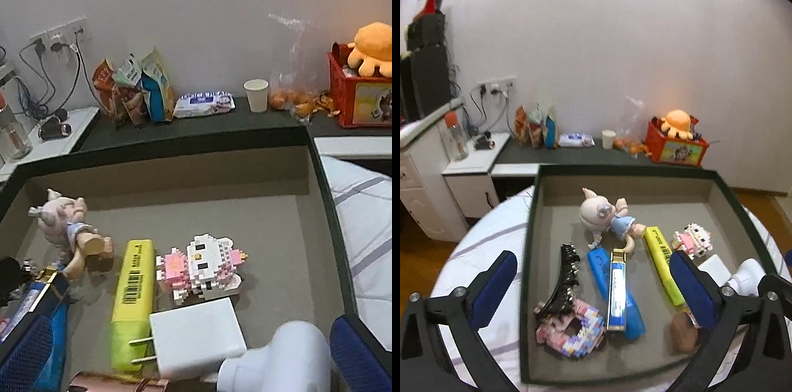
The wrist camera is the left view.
Operator: Which is nearest the camera out of the yellow highlighter at 134,300 and the dark-rimmed tray at 336,230?
Robot: the dark-rimmed tray
Operator: Quick check: the white plug adapter at 198,336 wider than 2 centimetres?
Robot: yes
